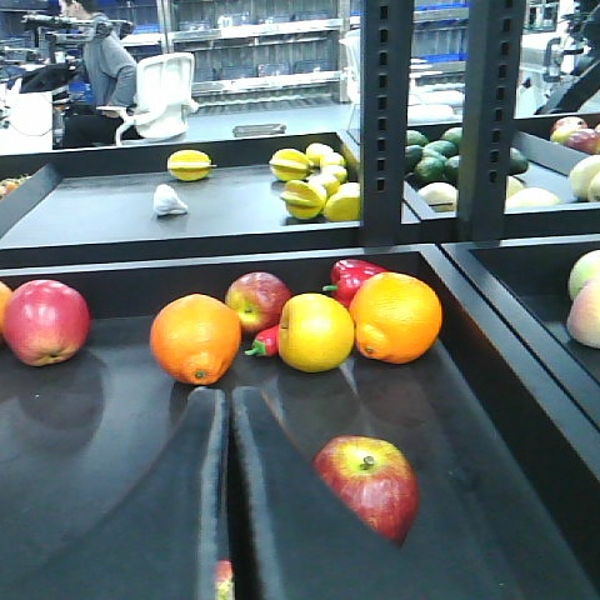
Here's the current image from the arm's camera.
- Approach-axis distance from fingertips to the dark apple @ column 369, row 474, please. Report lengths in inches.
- Around 8.9in to go.
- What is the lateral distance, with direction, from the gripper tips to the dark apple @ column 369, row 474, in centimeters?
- I'd say 9.4cm to the right.
